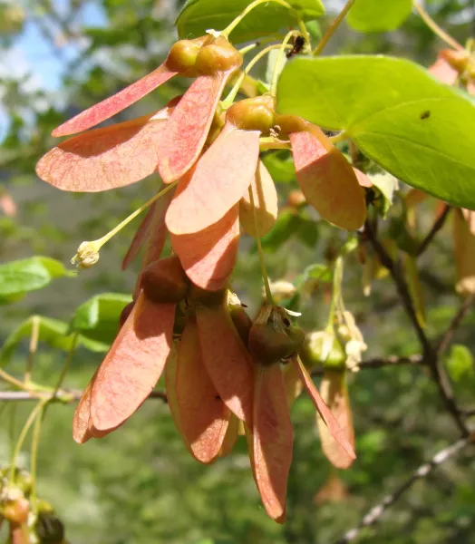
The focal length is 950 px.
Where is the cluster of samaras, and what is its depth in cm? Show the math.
Pixel: (204, 260)
Edges: (186, 43), (269, 514)
Apparent size = sqrt((269 - 186)**2 + (514 - 43)**2) = 478 px
Physical size ~ 6.2 cm
Distance = focal length * physical size / apparent size = 950 * 6.2 / 478 = 12.3 cm
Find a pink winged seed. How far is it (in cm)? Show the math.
Pixel: (272, 441)
Edges: (270, 366), (276, 520)
Apparent size = sqrt((276 - 270)**2 + (520 - 366)**2) = 154 px
Physical size ~ 1.9 cm
Distance = focal length * physical size / apparent size = 950 * 1.9 / 154 = 11.7 cm
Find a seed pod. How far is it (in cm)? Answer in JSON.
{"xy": [164, 281], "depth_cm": 12.2}
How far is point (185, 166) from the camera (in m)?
0.117
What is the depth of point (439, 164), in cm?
12.5
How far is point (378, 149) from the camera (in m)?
0.127
